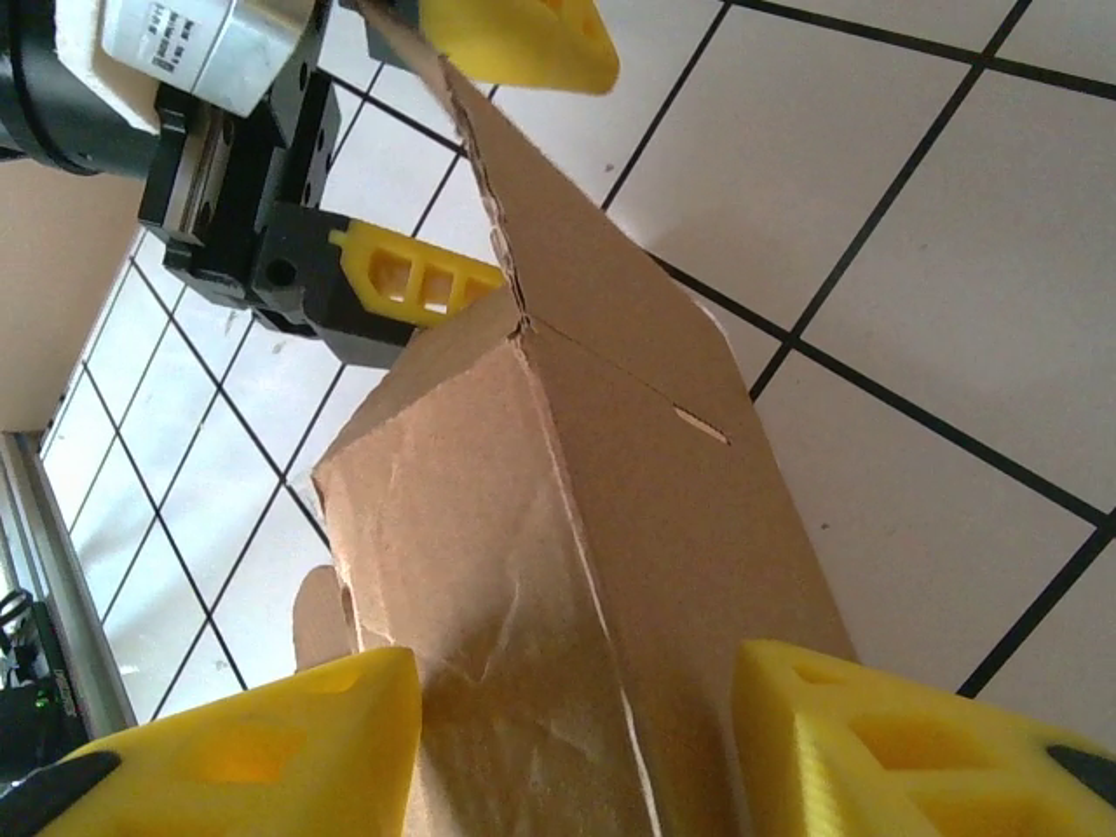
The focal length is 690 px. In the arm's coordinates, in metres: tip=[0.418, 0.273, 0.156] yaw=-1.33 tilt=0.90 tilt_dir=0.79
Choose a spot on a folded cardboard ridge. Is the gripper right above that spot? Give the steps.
Folded cardboard ridge: pixel (593, 523)
Going straight down, the gripper lands at: (572, 680)
Offset right in the picture ~ 0.008 m
Offset up in the picture ~ 0.021 m
Picture right, in the arm's axes = (cos(yaw), sin(yaw)) = (cos(-1.33), sin(-1.33)) = (0.238, -0.971)
Picture up, in the arm's axes = (-sin(yaw), cos(yaw)) = (0.971, 0.238)
Move = offset right * picture right + offset up * picture up = 0.008 * (0.238, -0.971) + 0.021 * (0.971, 0.238) = (0.022, -0.003) m
New position = tip + move = (0.418, 0.273) + (0.022, -0.003) = (0.440, 0.270) m
Length of the move = sqrt(0.022**2 + (-0.003)**2) = 0.022 m
Lined up (within 0.02 m)? 0.022 >= 0.02, so no
